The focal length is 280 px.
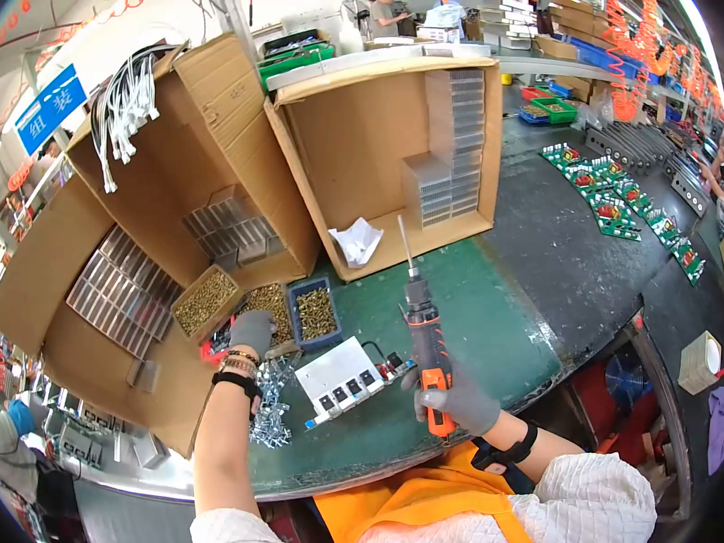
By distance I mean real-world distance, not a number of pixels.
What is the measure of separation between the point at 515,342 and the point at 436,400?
29.3 centimetres

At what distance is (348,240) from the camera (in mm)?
709

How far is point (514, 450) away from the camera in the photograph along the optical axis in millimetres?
298

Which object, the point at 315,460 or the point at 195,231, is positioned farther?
the point at 195,231

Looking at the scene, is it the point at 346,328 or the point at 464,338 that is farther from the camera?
the point at 346,328

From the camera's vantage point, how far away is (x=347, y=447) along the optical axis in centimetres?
43.5

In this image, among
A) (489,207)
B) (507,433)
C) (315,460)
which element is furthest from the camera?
(489,207)

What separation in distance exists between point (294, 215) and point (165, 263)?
375mm

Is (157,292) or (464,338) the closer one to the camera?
(464,338)

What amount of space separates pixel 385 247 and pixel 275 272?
285 millimetres

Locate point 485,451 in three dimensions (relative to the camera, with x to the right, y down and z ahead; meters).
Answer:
(0.192, 0.279, 0.333)

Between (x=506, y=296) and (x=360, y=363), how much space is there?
364 millimetres

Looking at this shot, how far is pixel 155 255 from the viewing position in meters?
0.561

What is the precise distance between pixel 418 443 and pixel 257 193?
53.3 cm

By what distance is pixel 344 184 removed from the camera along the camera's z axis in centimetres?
65.7

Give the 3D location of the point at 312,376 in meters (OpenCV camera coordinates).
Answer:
(-0.072, 0.156, 0.386)

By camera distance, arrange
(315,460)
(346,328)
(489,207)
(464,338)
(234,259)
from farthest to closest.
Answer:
(234,259), (489,207), (346,328), (464,338), (315,460)

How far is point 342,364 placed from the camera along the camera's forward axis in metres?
0.391

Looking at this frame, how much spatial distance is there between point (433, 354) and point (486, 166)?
1.564 ft

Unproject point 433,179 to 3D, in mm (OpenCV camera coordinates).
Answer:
(161, -205, 588)

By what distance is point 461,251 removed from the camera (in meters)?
0.645

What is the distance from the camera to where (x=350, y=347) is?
1.329 feet

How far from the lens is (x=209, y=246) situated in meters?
0.693
